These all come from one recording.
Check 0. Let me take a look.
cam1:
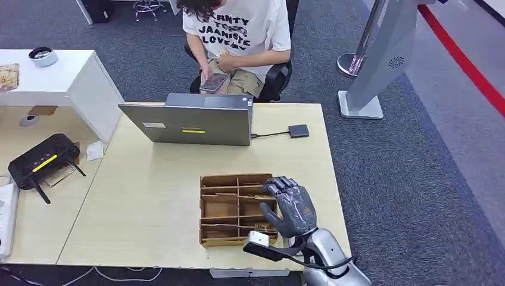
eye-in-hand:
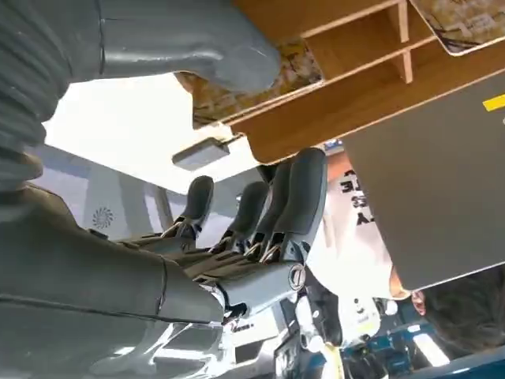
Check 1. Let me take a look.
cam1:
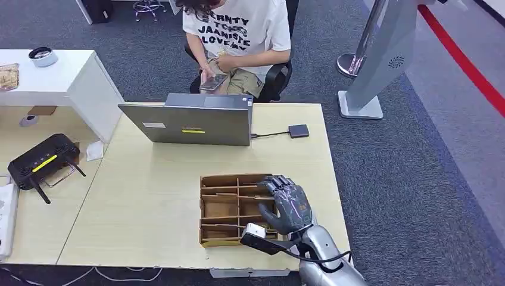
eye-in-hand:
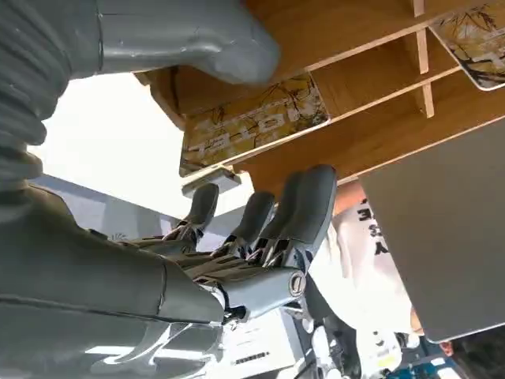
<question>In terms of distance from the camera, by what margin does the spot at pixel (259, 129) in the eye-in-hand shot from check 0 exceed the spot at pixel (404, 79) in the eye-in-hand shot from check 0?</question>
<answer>3.1 cm</answer>
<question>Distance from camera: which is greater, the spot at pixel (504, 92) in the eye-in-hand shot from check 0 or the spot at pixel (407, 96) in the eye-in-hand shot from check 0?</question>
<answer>the spot at pixel (504, 92) in the eye-in-hand shot from check 0</answer>
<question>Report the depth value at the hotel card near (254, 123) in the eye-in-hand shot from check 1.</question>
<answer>12.5 cm</answer>
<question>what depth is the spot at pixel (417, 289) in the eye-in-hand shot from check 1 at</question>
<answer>27.3 cm</answer>
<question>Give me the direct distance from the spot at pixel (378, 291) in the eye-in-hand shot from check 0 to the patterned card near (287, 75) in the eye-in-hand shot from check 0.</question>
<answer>92.3 cm</answer>
